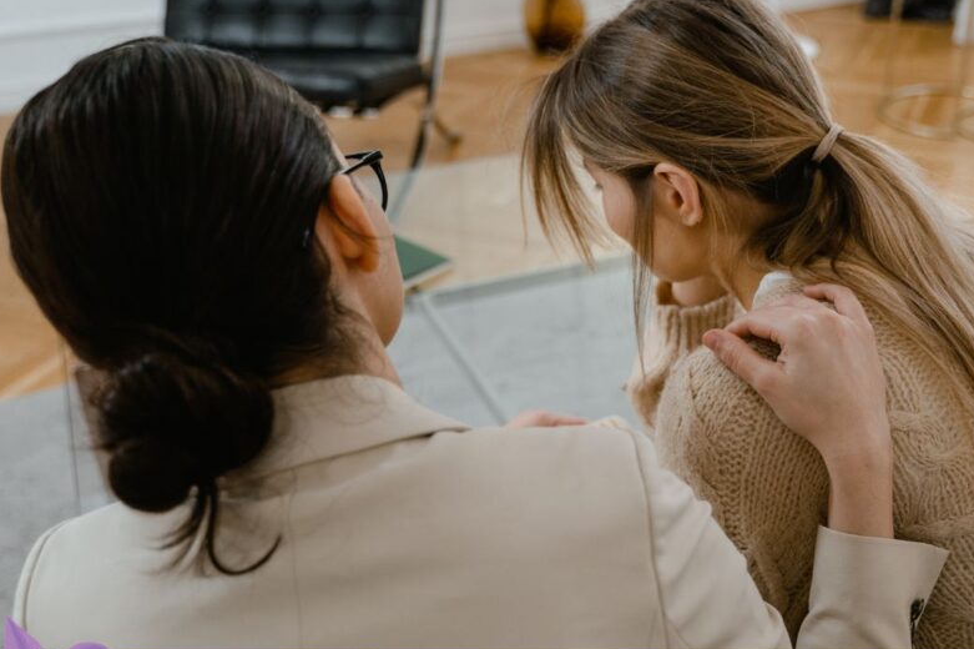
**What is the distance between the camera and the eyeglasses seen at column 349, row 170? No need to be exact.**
The eyeglasses seen at column 349, row 170 sits about 1286 millimeters away.

